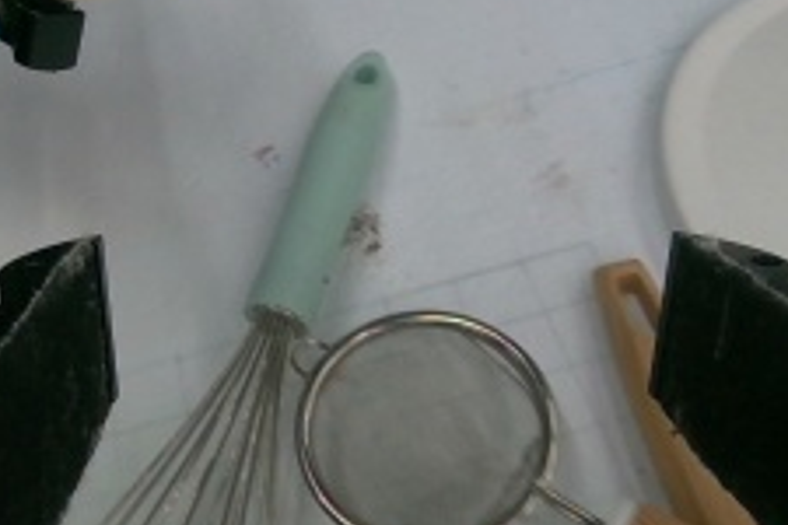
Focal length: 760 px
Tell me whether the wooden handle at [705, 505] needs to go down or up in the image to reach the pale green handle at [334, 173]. up
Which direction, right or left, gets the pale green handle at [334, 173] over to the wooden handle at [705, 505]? right
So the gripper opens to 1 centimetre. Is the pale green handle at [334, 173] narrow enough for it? no
